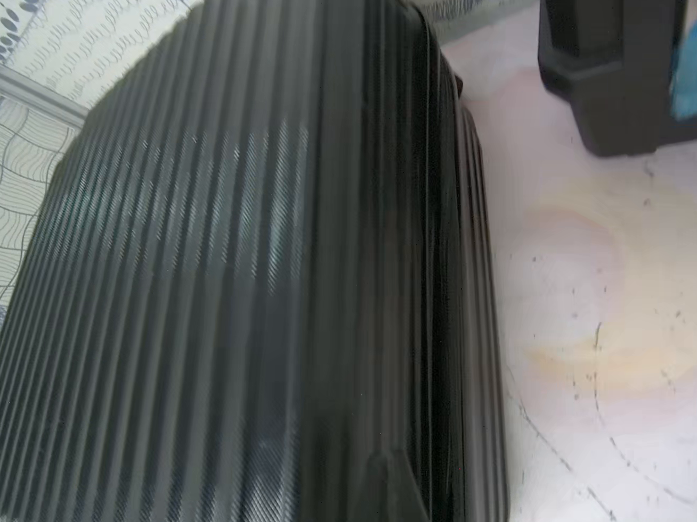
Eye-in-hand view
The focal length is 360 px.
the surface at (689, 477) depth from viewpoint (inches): 7.3
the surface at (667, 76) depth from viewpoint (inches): 6.5
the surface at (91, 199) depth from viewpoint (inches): 10.3
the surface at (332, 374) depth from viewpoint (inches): 5.1
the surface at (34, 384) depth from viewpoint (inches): 9.7
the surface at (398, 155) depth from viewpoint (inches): 7.1
